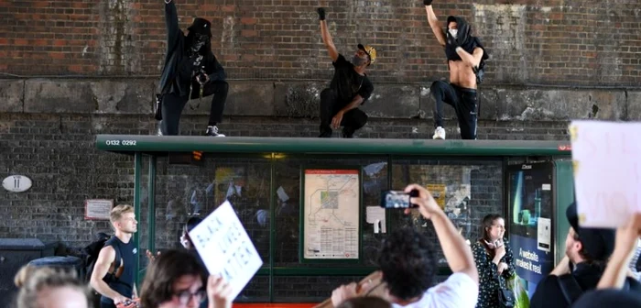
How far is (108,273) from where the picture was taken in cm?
601

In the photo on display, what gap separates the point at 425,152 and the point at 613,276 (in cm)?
428

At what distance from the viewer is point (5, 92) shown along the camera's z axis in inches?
385

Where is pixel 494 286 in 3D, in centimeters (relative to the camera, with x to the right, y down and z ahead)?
(156, 118, 598)

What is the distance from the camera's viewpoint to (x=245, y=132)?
32.6ft

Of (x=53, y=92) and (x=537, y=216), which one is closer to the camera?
(x=537, y=216)

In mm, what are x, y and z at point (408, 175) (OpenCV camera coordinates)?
(942, 229, 7145)

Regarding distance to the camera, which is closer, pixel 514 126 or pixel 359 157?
pixel 359 157

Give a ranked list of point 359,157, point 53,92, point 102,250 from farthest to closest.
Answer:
point 53,92 > point 359,157 > point 102,250

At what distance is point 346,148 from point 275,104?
3261 mm

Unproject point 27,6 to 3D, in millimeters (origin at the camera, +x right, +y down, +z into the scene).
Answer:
(-4337, -2172, 9906)

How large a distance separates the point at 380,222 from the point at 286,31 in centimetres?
412

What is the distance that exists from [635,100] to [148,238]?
24.6 ft

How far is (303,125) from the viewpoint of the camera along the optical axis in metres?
9.94

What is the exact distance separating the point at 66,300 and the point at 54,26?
8.51 m

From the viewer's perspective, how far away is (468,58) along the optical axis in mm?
7473

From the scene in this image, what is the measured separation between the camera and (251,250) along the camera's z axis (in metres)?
3.05

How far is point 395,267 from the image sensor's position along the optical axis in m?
2.96

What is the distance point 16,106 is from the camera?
9.80 m

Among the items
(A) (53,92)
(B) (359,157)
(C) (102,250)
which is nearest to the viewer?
(C) (102,250)

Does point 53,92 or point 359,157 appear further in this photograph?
point 53,92

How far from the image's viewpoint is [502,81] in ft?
33.3

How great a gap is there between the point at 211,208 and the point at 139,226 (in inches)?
29.7
